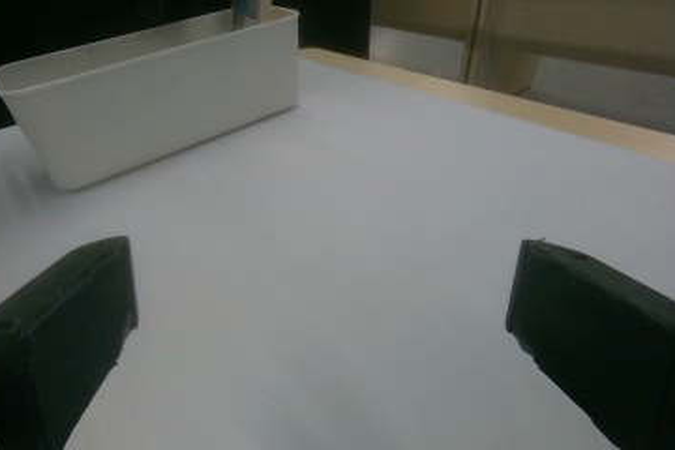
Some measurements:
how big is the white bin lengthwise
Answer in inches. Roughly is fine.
around 10in

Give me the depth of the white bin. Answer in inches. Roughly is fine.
around 13in

